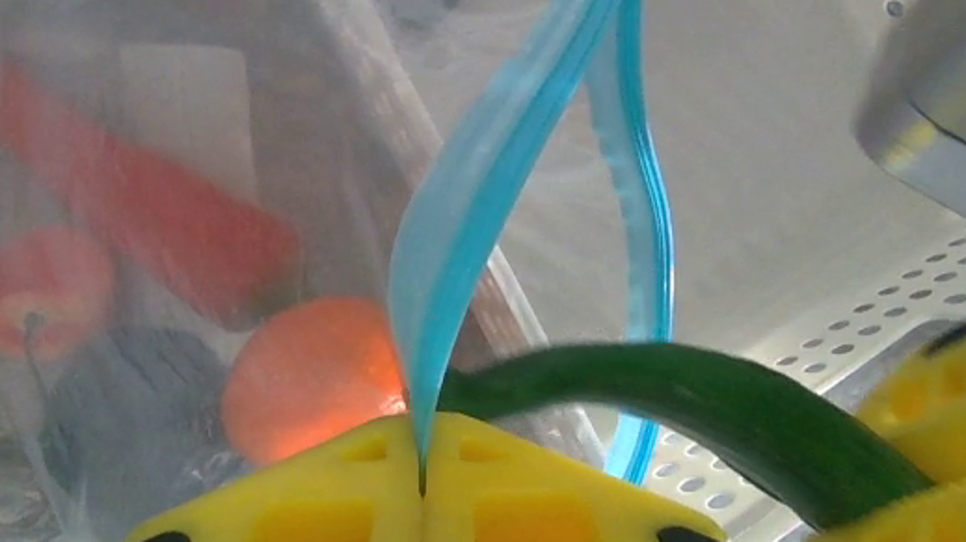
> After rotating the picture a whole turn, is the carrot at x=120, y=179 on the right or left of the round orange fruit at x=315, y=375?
left
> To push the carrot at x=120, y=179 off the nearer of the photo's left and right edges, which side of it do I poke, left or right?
right
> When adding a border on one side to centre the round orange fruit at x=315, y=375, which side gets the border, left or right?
left
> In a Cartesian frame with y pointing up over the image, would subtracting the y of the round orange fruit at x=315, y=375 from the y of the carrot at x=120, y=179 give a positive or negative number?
positive
